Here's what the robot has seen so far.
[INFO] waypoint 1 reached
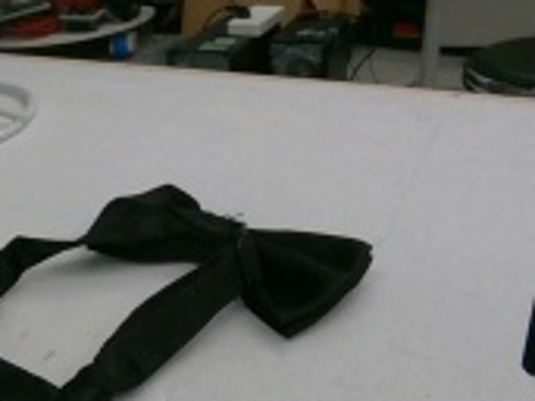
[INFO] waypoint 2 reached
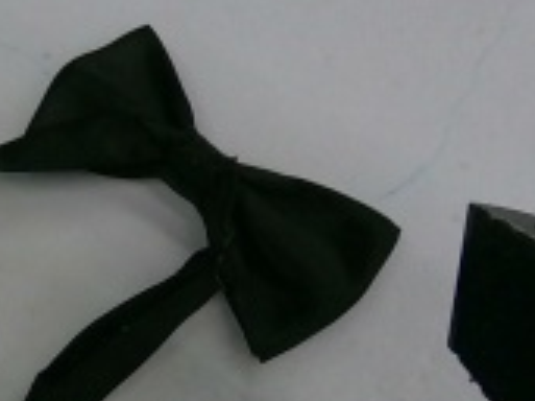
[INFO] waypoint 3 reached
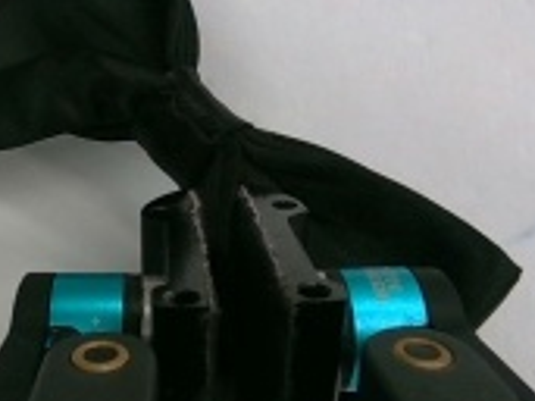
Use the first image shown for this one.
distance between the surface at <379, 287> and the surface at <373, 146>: 0.122 m
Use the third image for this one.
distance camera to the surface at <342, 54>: 0.156 m
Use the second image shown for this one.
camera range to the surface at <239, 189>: 0.174 m
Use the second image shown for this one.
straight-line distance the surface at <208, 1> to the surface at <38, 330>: 0.112 m
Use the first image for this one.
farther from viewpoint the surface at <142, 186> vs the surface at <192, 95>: The surface at <192, 95>
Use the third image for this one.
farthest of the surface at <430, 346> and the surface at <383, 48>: The surface at <383, 48>
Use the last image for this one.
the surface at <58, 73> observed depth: 0.111 m
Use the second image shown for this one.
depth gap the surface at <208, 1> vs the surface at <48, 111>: 0.032 m
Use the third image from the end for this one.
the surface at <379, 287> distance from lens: 0.239 m
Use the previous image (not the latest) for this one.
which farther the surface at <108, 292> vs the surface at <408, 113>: The surface at <408, 113>
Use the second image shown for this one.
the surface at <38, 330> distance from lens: 0.169 m
